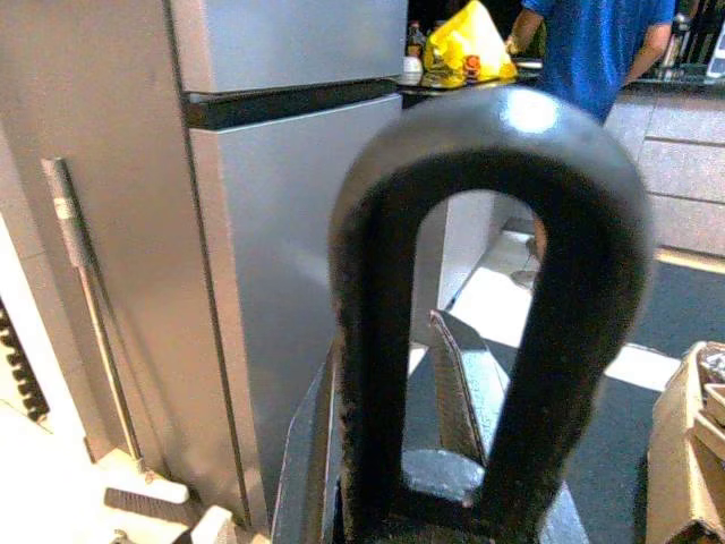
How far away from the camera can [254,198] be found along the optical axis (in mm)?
642

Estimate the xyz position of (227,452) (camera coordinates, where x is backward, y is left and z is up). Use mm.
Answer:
(-841, 248, -343)

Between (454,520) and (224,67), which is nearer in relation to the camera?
(454,520)

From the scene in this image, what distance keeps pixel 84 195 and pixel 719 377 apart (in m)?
1.262

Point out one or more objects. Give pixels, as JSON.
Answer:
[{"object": "smooth grey steel fridge", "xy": [283, 204]}]

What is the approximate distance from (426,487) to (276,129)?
640 millimetres

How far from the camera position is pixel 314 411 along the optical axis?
0.076 m

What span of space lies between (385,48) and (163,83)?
0.482m

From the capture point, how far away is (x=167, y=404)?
88.5 cm

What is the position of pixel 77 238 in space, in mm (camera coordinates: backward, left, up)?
(-788, 491, 48)

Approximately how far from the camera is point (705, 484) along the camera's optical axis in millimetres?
796

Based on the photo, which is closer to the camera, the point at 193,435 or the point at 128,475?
the point at 193,435

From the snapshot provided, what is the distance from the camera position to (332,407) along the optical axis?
0.074m

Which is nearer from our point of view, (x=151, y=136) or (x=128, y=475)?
(x=151, y=136)

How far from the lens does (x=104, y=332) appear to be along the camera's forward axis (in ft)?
2.845

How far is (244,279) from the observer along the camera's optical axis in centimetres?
66.3

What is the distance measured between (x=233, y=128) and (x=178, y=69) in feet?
0.296

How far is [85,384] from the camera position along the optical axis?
3.423 feet
